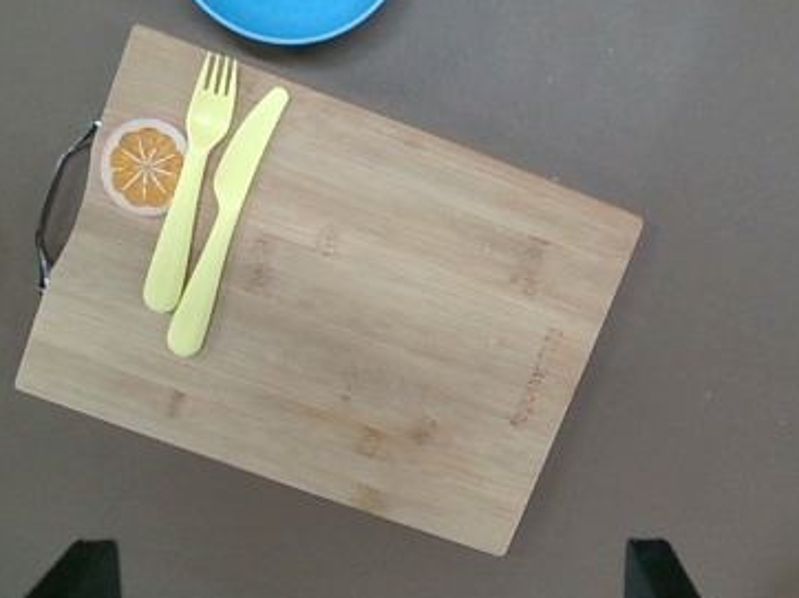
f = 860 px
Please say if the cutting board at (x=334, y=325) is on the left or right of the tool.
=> left
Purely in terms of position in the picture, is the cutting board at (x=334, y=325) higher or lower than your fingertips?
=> higher
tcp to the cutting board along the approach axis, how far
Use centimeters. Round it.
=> 37
